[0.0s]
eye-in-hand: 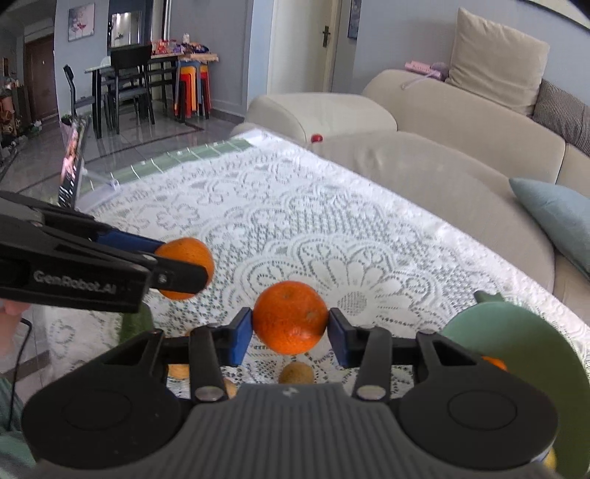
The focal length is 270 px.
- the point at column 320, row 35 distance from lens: 2253 millimeters
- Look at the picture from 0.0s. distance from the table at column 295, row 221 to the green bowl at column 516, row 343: 322 millimeters
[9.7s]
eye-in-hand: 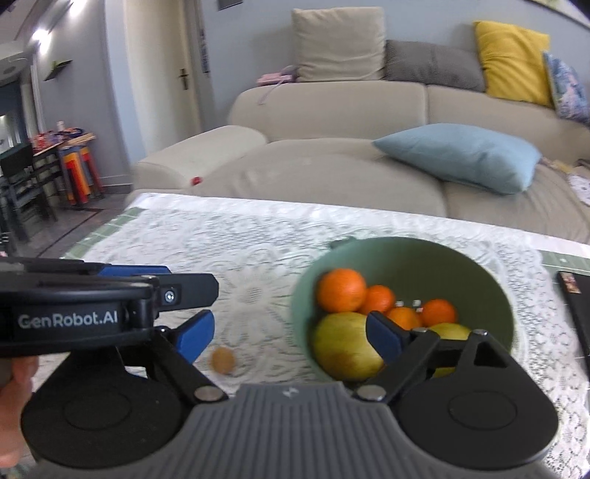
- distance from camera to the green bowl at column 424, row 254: 276 millimeters
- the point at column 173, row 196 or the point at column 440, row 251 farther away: The point at column 173, row 196
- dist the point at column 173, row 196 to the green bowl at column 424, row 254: 666 millimeters
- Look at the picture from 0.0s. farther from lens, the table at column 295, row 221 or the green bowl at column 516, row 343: The table
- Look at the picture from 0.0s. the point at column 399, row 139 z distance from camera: 815 millimeters
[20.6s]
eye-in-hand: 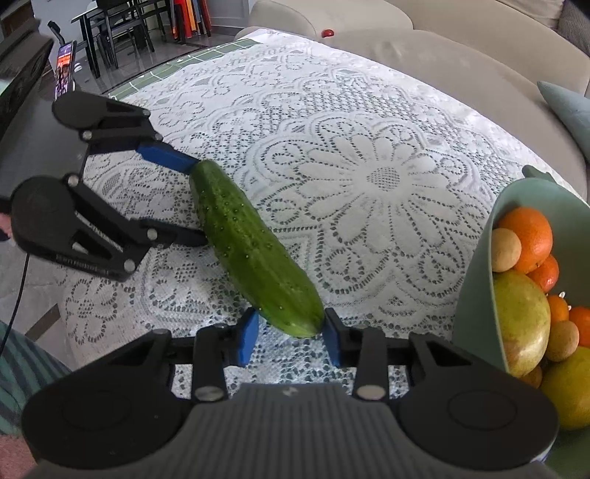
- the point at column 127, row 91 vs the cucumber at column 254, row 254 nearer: The cucumber at column 254, row 254
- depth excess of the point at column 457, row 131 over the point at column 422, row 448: 254 millimeters
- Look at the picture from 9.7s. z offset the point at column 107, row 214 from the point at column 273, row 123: 682 millimeters
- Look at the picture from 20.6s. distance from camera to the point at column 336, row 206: 219 millimeters
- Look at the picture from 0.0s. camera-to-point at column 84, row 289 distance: 78 millimeters
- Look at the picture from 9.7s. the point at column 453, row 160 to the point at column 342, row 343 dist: 593 millimeters
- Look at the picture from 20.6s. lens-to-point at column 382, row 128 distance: 285 millimeters
